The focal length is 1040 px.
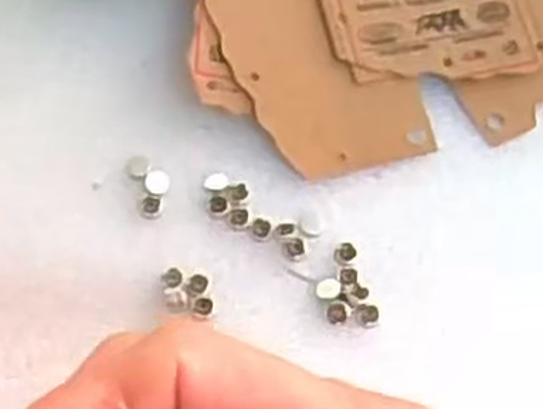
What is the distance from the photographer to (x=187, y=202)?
29.6 cm

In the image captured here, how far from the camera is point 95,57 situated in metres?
0.323

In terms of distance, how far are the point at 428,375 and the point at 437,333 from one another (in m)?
0.014

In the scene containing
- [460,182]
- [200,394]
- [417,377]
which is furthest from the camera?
[460,182]

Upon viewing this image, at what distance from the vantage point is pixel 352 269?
0.287 m

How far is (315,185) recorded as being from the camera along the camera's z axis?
30.0 cm

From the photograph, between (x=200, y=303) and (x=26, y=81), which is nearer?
(x=200, y=303)

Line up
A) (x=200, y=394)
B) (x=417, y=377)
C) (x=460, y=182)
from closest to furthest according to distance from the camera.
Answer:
(x=200, y=394) < (x=417, y=377) < (x=460, y=182)

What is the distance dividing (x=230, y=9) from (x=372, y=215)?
0.240ft

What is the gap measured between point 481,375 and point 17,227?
0.134m

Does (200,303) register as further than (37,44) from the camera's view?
No

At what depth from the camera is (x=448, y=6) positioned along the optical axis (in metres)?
0.323

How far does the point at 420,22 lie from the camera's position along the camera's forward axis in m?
0.320

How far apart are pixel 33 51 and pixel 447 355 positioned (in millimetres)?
155

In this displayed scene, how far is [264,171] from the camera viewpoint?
0.301 meters

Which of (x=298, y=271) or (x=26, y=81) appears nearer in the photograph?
(x=298, y=271)

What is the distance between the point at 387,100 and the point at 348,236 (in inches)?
1.78

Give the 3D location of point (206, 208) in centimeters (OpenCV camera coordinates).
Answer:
(-1.8, 0.1, 29.5)

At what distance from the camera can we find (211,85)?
303 mm

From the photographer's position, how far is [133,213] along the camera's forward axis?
0.294 meters

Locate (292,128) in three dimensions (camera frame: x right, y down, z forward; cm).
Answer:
(0.6, -2.2, 30.4)

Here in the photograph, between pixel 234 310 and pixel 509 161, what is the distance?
95 mm

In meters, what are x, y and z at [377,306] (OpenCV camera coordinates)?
(0.029, 0.028, 0.282)
